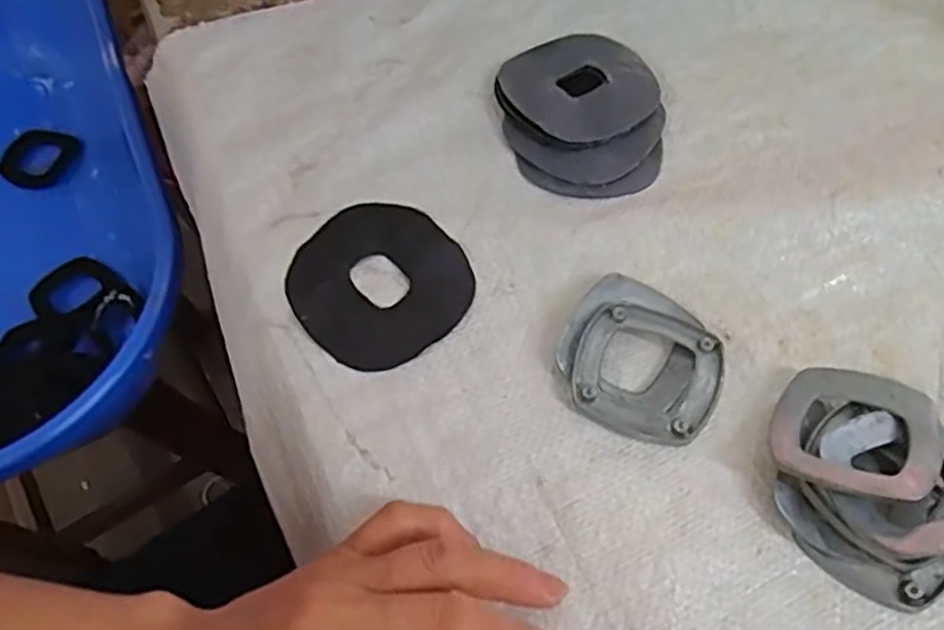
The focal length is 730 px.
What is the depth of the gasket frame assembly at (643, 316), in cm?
31.9
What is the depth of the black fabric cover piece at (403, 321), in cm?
33.7
